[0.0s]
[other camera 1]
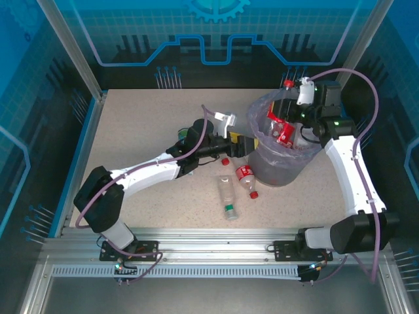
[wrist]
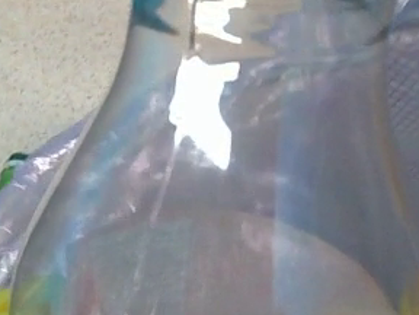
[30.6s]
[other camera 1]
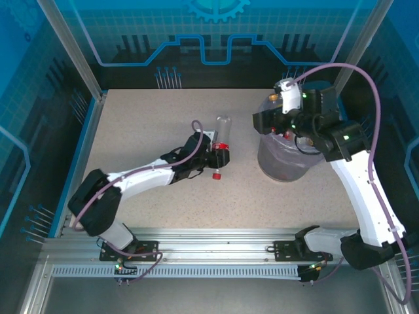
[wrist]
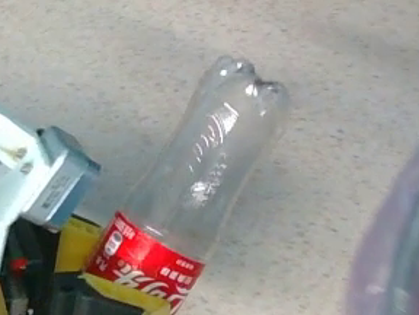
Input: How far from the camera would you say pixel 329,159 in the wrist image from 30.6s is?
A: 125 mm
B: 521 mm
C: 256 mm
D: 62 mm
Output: B
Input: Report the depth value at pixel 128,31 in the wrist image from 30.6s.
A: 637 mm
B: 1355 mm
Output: A
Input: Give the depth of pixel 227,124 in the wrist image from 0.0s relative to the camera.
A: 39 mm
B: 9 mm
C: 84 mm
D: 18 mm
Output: C
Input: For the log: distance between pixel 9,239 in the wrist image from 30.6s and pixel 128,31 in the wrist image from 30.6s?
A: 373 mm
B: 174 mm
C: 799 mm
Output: A
